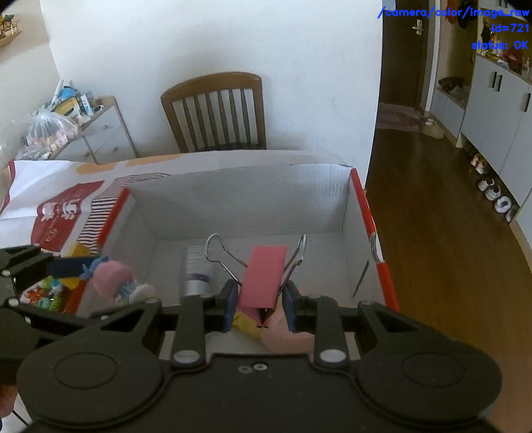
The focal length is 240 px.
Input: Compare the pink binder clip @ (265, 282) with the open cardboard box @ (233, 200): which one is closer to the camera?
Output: the pink binder clip
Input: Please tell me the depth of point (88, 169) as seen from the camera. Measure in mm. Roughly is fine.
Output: 568 mm
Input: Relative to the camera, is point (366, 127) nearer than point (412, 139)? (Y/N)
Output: Y
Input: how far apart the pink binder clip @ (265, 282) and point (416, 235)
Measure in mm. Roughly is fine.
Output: 1377 mm
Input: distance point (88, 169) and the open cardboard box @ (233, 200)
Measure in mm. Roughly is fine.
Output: 544 mm
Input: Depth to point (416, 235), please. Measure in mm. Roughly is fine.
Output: 1197 mm
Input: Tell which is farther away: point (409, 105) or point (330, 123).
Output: point (409, 105)
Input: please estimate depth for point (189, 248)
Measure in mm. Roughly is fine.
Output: 288 mm
